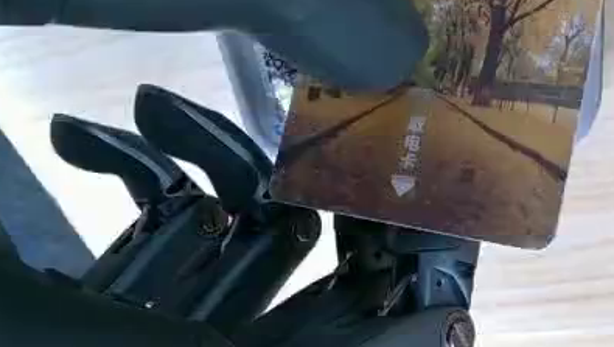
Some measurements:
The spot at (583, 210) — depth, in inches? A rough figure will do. Somewhere near 8 inches.
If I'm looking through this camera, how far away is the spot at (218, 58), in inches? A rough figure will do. It's about 8 inches away.
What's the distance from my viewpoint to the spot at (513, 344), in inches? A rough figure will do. Roughly 10 inches from the viewpoint.
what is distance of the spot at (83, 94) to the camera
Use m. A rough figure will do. The spot at (83, 94) sits about 0.23 metres away.
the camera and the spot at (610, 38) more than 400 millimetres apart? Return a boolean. False
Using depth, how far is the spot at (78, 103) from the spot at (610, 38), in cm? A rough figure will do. About 17 centimetres apart.
